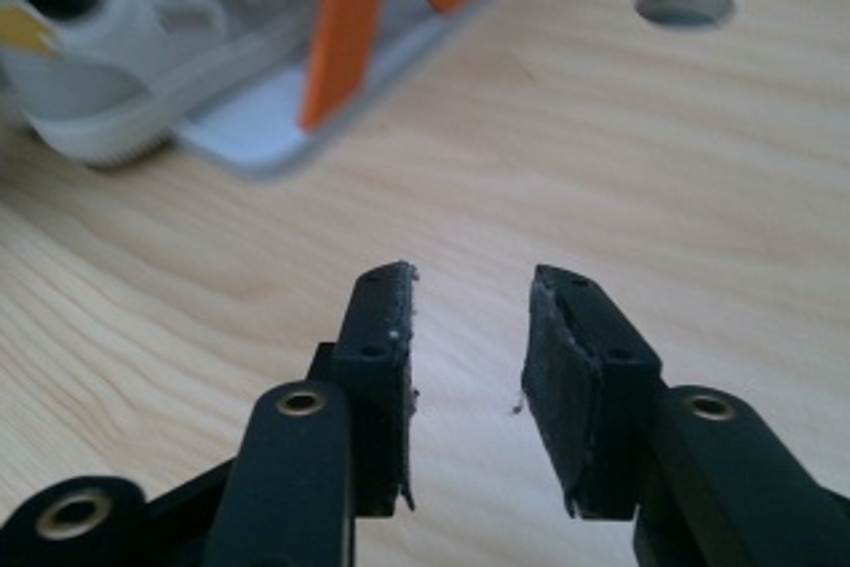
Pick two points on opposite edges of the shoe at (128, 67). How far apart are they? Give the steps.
True size ≈ 12.4 cm
Edge pixels: (10, 79), (292, 51)
Size in pixels = √((292 − 10)² + (79 − 51)²) = 283 px
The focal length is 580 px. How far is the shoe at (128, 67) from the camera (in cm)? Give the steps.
Depth = focal length × true size ÷ size in pixels = 580 × 12.4 ÷ 283 = 25.4 cm
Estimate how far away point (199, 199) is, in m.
0.26
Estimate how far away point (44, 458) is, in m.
0.20
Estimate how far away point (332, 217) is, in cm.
24.3
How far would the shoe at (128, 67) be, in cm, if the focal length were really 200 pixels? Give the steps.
Depth = focal length × true size ÷ size in pixels = 200 × 12.4 ÷ 283 = 8.8 cm
